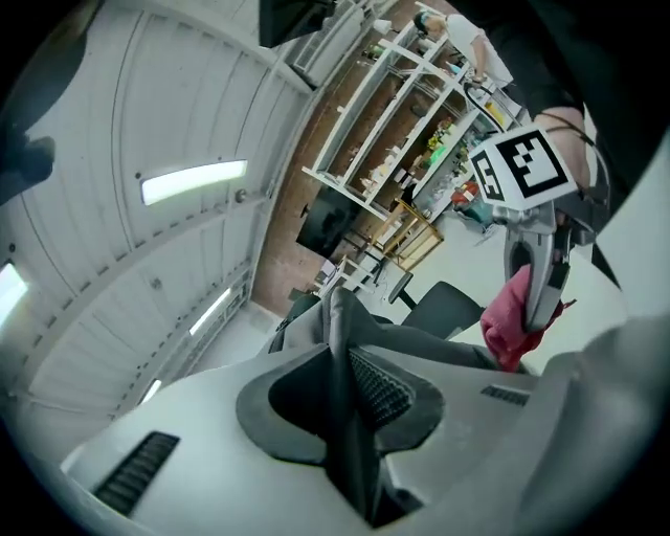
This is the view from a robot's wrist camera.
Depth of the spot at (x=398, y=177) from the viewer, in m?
about 2.13 m
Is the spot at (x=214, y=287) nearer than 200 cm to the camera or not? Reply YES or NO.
NO
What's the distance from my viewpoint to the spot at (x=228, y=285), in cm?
about 341 cm
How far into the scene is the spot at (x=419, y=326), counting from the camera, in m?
about 0.93 m
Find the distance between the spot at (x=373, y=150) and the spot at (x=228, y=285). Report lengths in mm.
about 4102 mm
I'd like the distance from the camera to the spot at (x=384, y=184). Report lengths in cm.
about 246 cm
